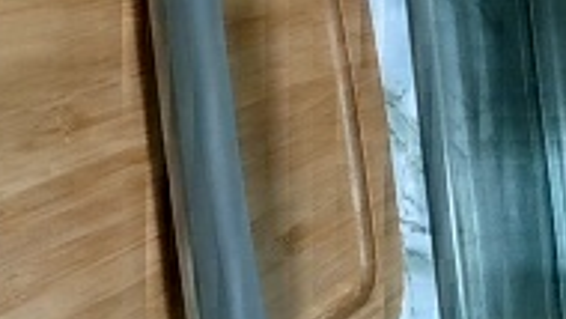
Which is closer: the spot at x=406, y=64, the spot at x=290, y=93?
the spot at x=290, y=93
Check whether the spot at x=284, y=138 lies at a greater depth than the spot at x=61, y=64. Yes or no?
yes
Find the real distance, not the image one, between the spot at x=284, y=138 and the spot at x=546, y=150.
0.141 metres
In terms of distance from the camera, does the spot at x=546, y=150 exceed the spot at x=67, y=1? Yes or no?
yes
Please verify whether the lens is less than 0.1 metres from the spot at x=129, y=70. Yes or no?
no
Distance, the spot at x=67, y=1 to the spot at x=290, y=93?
0.081 metres
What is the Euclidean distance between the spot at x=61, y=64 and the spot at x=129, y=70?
0.020 metres
